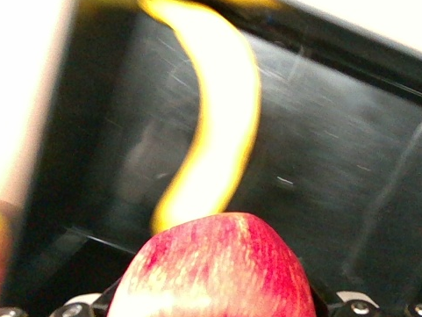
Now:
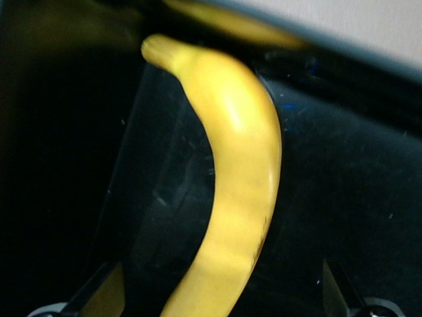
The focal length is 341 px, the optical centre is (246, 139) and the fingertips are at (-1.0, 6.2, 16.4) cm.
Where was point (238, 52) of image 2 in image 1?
[219, 8]
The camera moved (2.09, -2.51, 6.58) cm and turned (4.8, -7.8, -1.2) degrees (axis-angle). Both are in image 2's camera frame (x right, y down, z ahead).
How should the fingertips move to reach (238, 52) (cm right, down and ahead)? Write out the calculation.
Same point in image 1: (219, 8)
Lens distortion: small
Corrected for the turn = (219, 8) rotated by (-4.8, 7.8, 1.2) degrees = (268, 40)
Parallax in x = 268 − 238 = 30 px
Pixels from centre = 268 − 246 = 22 px
Depth = (focal length × move right − pixels from centre × move ahead) ÷ parallax = (341 × 2.09 − 22 × 6.58) ÷ 30 = (712.69 − 144.76) ÷ 30 = 567.93 ÷ 30 = 18.9 cm
Right of the camera = (x − centre x) × depth ÷ focal length = (238 − 246) × 18.9 ÷ 341 = -0.4 cm
Down from the camera = (y − centre y) × depth ÷ focal length = (52 − 139) × 18.9 ÷ 341 = -4.8 cm
From the fingertips = (right, down, depth) − fingertips = (-0.4, -4.8, 18.9) − (-1.0, 6.2, 16.4) = (0.6, -11.0, 2.5) cm
Is that point where the fingertips would close? no
